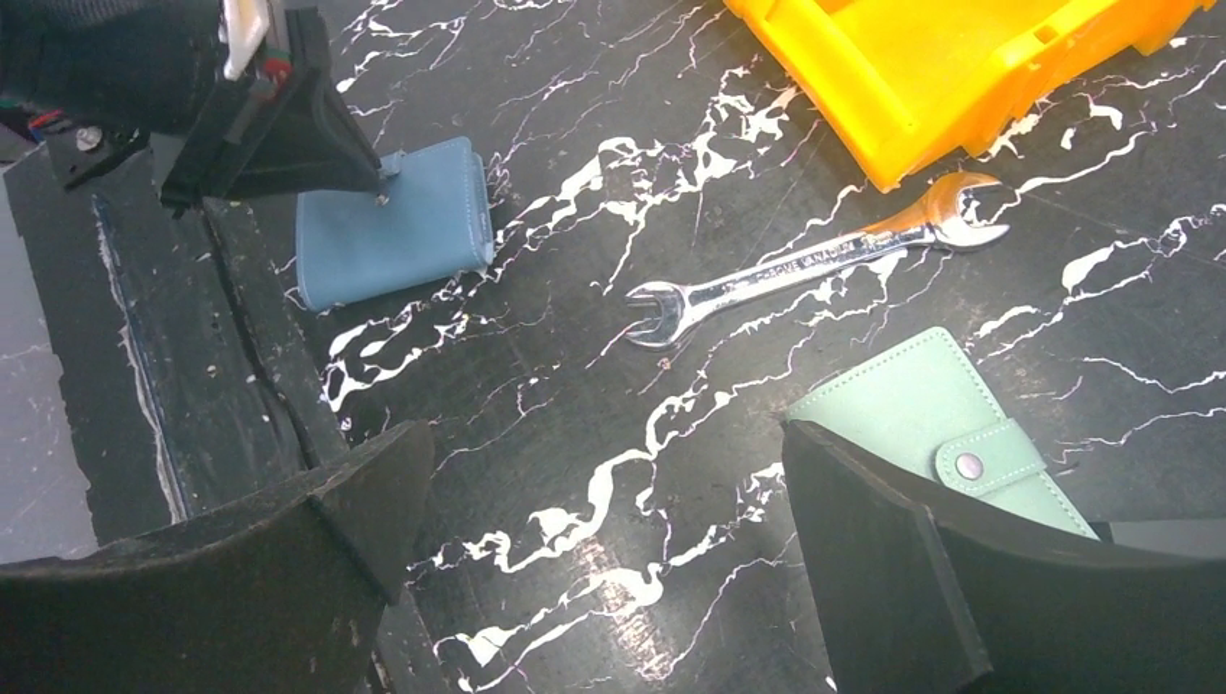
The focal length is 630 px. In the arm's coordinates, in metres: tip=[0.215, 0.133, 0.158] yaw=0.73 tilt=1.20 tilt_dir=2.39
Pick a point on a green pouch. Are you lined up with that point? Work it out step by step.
Green pouch: pixel (908, 405)
Where the gripper would land if lowered vertically: (661, 489)
Gap right in the image ≈ 0.103 m
Gap up in the image ≈ 0.025 m
Image right, in the arm's axes = (cos(yaw), sin(yaw)) = (cos(0.73), sin(0.73)) = (0.745, 0.667)
Image up, in the arm's axes = (-sin(yaw), cos(yaw)) = (-0.667, 0.745)
Move = gap right × image right + gap up × image up = 0.103 × (0.745, 0.667) + 0.025 × (-0.667, 0.745) = (0.060, 0.087) m
Goal = tip + move = (0.215, 0.133) + (0.060, 0.087) = (0.275, 0.220) m
Distance to move = √(0.060² + 0.087²) = 0.106 m
Lined up (within 0.02 m)? 0.106 ≥ 0.02, so no
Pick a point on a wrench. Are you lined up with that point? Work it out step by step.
Wrench: pixel (930, 224)
Where the gripper would land if lowered vertically: (661, 489)
Gap right in the image ≈ 0.130 m
Gap up in the image ≈ 0.113 m
Image right, in the arm's axes = (cos(yaw), sin(yaw)) = (cos(0.73), sin(0.73)) = (0.745, 0.667)
Image up, in the arm's axes = (-sin(yaw), cos(yaw)) = (-0.667, 0.745)
Move = gap right × image right + gap up × image up = 0.130 × (0.745, 0.667) + 0.113 × (-0.667, 0.745) = (0.021, 0.171) m
Goal = tip + move = (0.215, 0.133) + (0.021, 0.171) = (0.236, 0.304) m
Distance to move = √(0.021² + 0.171²) = 0.172 m
Lined up (within 0.02 m)? 0.172 ≥ 0.02, so no
